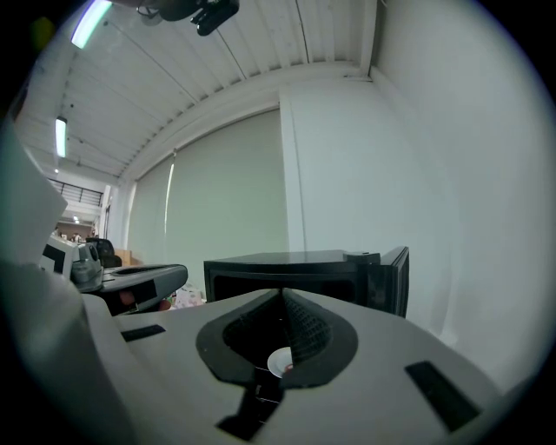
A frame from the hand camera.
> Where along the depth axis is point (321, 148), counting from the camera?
About 2.9 feet from the camera.
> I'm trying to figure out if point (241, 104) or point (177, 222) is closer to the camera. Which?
Point (241, 104) is the nearer one.
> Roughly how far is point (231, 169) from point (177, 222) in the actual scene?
Around 3.3 feet.
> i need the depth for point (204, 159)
Maybe 4.7 feet.
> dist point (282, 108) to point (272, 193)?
That's roughly 2.8 feet.
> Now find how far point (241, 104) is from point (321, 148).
Roughly 3.9 feet in a straight line.
